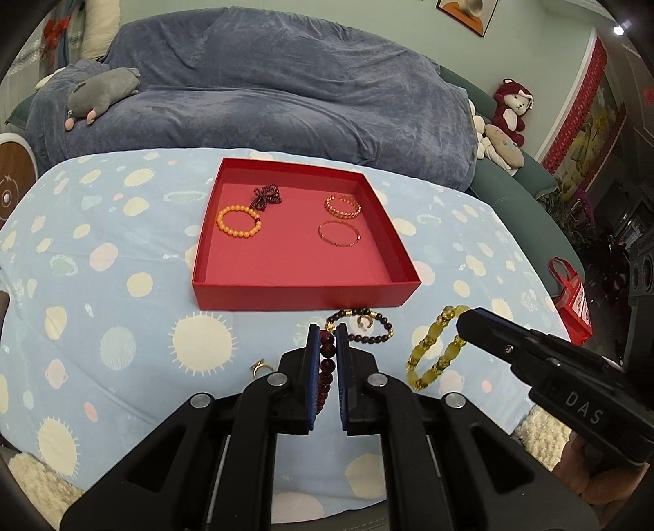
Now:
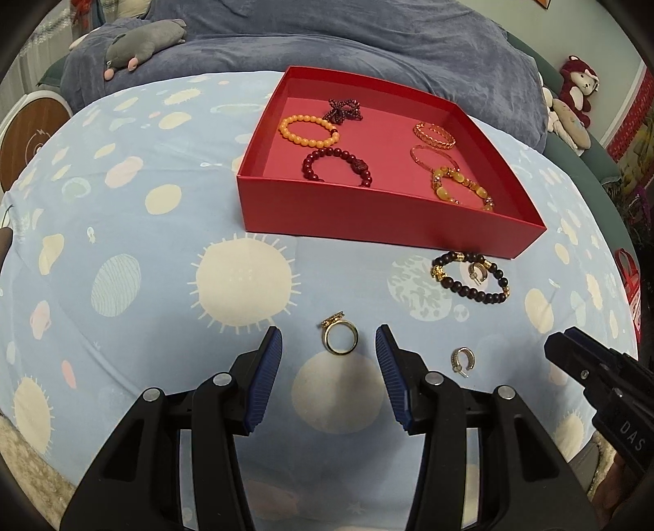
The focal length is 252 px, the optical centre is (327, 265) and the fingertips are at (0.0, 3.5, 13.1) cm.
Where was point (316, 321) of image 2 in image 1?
[249, 365]
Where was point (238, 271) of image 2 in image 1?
[198, 338]
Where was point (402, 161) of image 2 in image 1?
[311, 240]
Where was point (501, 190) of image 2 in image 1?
[392, 253]
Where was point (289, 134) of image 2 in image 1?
[224, 227]
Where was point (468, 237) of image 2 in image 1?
[355, 299]
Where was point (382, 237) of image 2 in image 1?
[290, 307]
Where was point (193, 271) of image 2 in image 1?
[170, 339]
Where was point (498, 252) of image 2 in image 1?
[385, 303]
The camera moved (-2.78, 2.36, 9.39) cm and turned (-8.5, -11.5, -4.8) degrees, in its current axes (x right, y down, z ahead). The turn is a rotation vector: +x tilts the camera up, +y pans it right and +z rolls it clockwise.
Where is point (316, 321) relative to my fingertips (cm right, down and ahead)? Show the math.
Match in image 1: (249, 365)
Lens distortion: too large to triangulate
Estimated depth: about 14.0 cm
Right of the camera = (x - centre x) * depth / focal length = (316 - 327) * 14.0 / 252 = -0.6 cm
Down from the camera = (y - centre y) * depth / focal length = (321 - 265) * 14.0 / 252 = 3.1 cm
Offset = (right, down, depth) - fingertips = (-0.6, 3.1, 14.0) - (0.0, 3.5, 13.1) = (-0.6, -0.4, 0.9) cm
If I closed now, would that point be between the fingertips? maybe
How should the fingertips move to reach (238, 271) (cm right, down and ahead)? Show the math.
Match in image 1: (198, 338)
Lens distortion: too large to triangulate
Estimated depth: about 14.8 cm
Right of the camera: about -5.5 cm
Down from the camera: about 0.4 cm
Offset = (right, down, depth) - fingertips = (-5.5, 0.4, 14.8) - (0.0, 3.5, 13.1) = (-5.5, -3.1, 1.7) cm
If I closed now, would that point be between the fingertips? no
